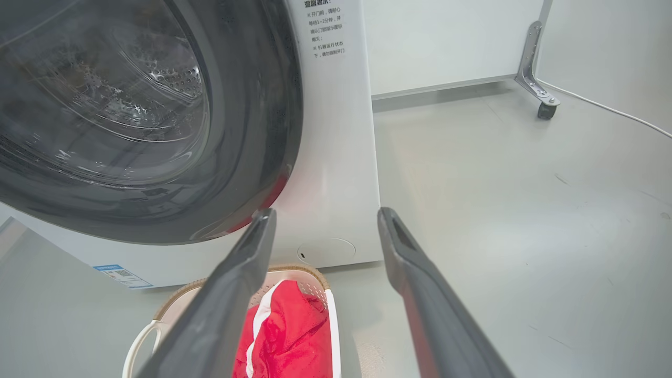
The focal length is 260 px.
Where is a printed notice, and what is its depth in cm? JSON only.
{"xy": [326, 26], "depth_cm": 24.7}
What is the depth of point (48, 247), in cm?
87.5
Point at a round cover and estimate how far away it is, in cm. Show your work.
Position in the image: (326, 251)
Opposite edges: (298, 255), (354, 249)
Size in pixels = sqrt((354 - 298)^2 + (255 - 249)^2) = 56 px
Real size: about 11.5 cm
Distance = focal length * real size / size in pixels = 260 * 11.5 / 56 = 53.4 cm
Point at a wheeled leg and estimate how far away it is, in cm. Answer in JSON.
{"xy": [546, 101], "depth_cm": 77.3}
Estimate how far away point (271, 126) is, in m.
0.288
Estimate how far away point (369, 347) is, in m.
0.464
